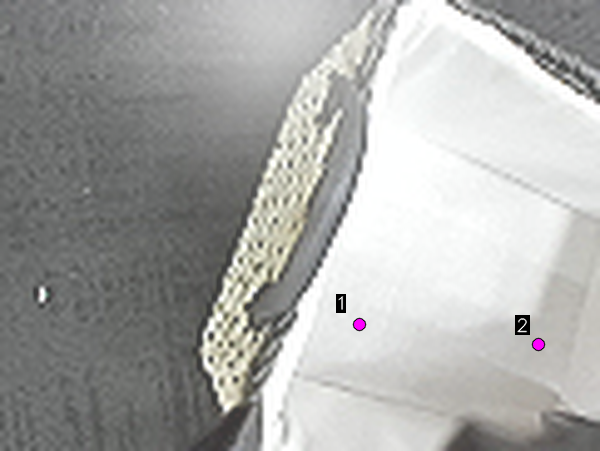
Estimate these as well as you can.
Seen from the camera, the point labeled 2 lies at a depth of 18 inches.
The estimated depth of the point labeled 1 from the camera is 16 inches.
